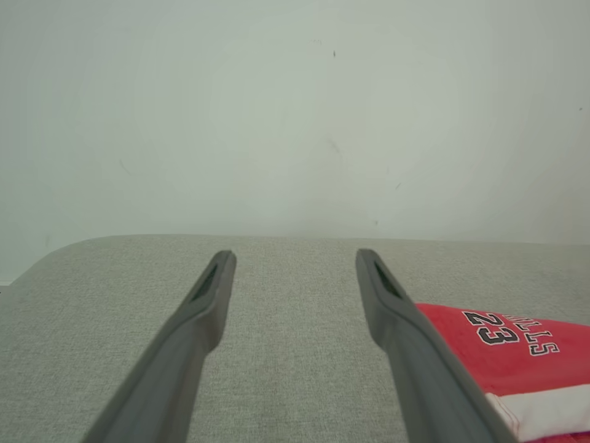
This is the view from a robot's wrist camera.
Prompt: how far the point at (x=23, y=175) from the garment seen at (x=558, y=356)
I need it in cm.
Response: 83.3 cm

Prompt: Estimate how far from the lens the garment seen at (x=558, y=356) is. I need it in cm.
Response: 21.4 cm

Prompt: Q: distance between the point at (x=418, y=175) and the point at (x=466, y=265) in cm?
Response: 33.1 cm

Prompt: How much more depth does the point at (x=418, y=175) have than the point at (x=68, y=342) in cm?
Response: 43.1 cm

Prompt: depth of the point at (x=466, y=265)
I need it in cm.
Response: 38.1 cm

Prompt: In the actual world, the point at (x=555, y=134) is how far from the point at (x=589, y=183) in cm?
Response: 19.0 cm

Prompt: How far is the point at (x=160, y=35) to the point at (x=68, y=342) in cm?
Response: 48.7 cm

